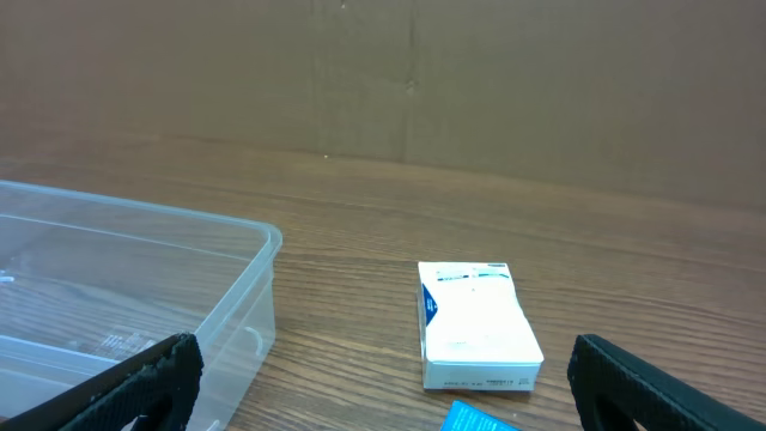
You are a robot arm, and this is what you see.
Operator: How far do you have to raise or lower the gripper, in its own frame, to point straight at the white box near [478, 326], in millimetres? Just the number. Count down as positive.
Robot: 123
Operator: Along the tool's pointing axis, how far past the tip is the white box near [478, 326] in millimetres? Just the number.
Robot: 155
